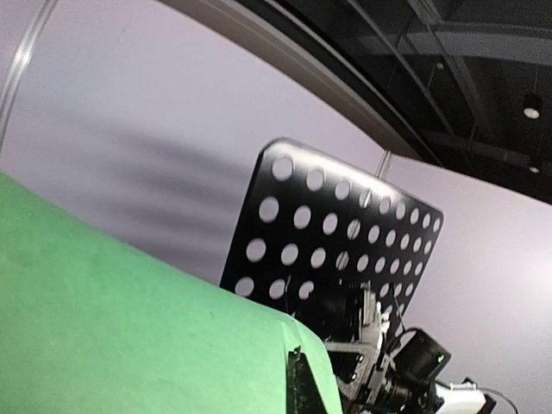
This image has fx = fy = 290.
Input: Which is further off, the surface at (x=470, y=102) or the surface at (x=376, y=17)?
Output: My answer is the surface at (x=470, y=102).
Input: depth of the surface at (x=166, y=50)
Output: I'd estimate 56.0 centimetres.
Input: Camera distance of the surface at (x=302, y=133)?
Output: 86.5 centimetres or so.
Input: What's the distance between the surface at (x=166, y=50) and the surface at (x=470, y=102)?
Output: Estimated: 320.2 centimetres.
Input: Could you estimate how far the surface at (x=323, y=141) is from the camera?
Output: Its depth is about 92.3 centimetres.
Input: Estimate the distance from the camera to the surface at (x=470, y=145).
Output: That's 309.6 centimetres.
Input: Please give distance of the surface at (x=470, y=145) from the surface at (x=302, y=133).
Output: ~327.7 centimetres
